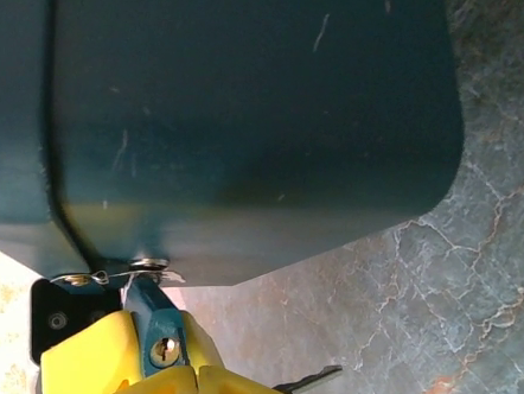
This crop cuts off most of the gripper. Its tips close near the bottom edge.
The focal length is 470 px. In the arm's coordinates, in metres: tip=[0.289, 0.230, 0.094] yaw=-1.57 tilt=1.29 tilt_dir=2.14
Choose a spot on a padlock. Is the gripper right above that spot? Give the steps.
Padlock: pixel (157, 325)
Spot straight below the gripper: (523, 271)
Error right in the image ≈ -0.021 m
Error up in the image ≈ -0.016 m
Image right, in the arm's axes = (cos(yaw), sin(yaw)) = (cos(-1.57), sin(-1.57)) = (0.001, -1.000)
Image up, in the arm's axes = (-sin(yaw), cos(yaw)) = (1.000, 0.001)
Move = error right · image right + error up · image up = -0.021 · (0.001, -1.000) + (-0.016) · (1.000, 0.001) = (-0.016, 0.021) m
New position = tip + move = (0.289, 0.230) + (-0.016, 0.021) = (0.273, 0.251) m
Distance to move = √((-0.016)² + 0.021²) = 0.026 m
Lined up (within 0.02 m)? 0.026 ≥ 0.02, so no
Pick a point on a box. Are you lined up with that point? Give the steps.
Box: pixel (231, 88)
Spot straight below the gripper: (523, 271)
Error right in the image ≈ -0.026 m
Error up in the image ≈ 0.052 m
Image right, in the arm's axes = (cos(yaw), sin(yaw)) = (cos(-1.57), sin(-1.57)) = (0.001, -1.000)
Image up, in the arm's axes = (-sin(yaw), cos(yaw)) = (1.000, 0.001)
Move = error right · image right + error up · image up = -0.026 · (0.001, -1.000) + 0.052 · (1.000, 0.001) = (0.052, 0.026) m
New position = tip + move = (0.289, 0.230) + (0.052, 0.026) = (0.341, 0.256) m
Distance to move = √(0.052² + 0.026²) = 0.058 m
Lined up (within 0.02 m)? 0.058 ≥ 0.02, so no
